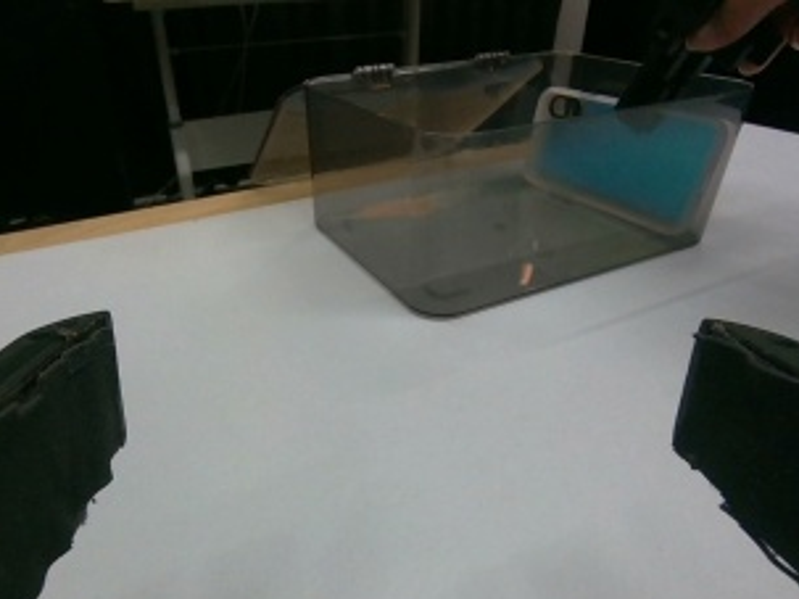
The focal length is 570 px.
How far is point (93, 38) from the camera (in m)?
1.429
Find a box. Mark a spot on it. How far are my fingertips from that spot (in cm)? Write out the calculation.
Where the fingertips would meet: pixel (394, 355), depth ≈ 11.4 cm
Box: pixel (499, 188), depth ≈ 27.7 cm
Ahead = object depth − fingertip depth = 27.7 − 11.4 = 16.3 cm
Right of the fingertips ≈ 6.5 cm
Down from the fingertips ≈ -7.0 cm
Straight-line distance = √(ahead² + right² + down²) = √(16.3² + 6.5² + (-7.0)²) = 18.9 cm
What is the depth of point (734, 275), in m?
0.340
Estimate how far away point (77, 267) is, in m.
0.370
